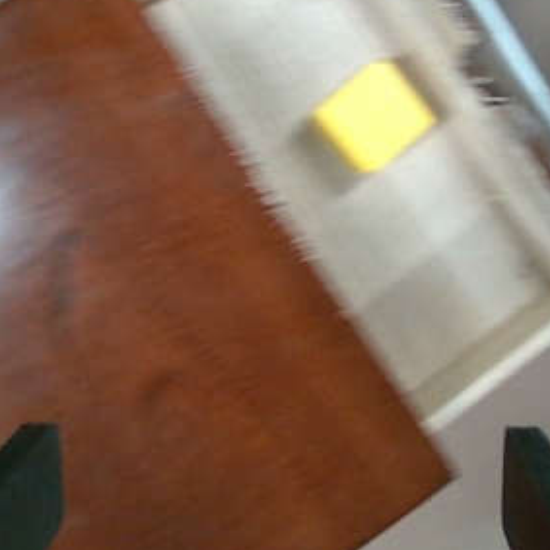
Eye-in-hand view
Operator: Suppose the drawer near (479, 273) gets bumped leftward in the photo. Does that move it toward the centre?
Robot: yes
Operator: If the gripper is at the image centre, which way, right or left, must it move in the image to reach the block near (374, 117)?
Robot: right
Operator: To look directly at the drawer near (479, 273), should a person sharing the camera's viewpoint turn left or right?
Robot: right
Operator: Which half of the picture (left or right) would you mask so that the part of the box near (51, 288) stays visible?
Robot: right
